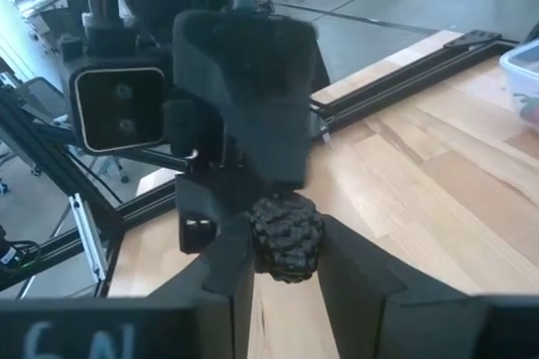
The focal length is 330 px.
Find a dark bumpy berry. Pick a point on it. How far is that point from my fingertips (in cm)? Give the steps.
Where the fingertips would meet: pixel (287, 236), depth: about 10.9 cm
Dark bumpy berry: pixel (285, 236), depth: about 9.2 cm
Ahead = object depth - fingertip depth = 9.2 - 10.9 = -1.7 cm
Right of the fingertips: about -0.2 cm
Down from the fingertips: about -0.3 cm
Total distance = sqrt(ahead^2 + right^2 + down^2) = sqrt((-1.7)^2 + (-0.2)^2 + (-0.3)^2) = 1.7 cm
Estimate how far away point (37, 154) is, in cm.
48.7
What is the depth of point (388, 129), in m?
0.492
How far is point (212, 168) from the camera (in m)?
0.177
